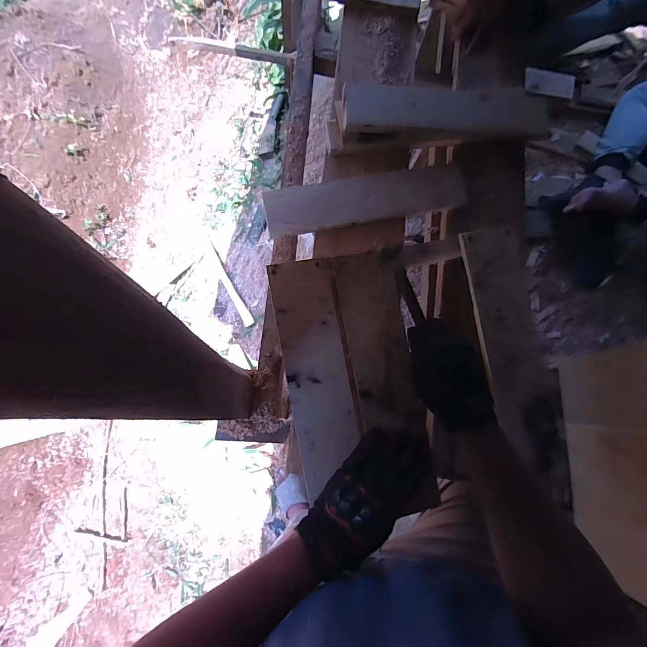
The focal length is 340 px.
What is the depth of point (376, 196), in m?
0.638
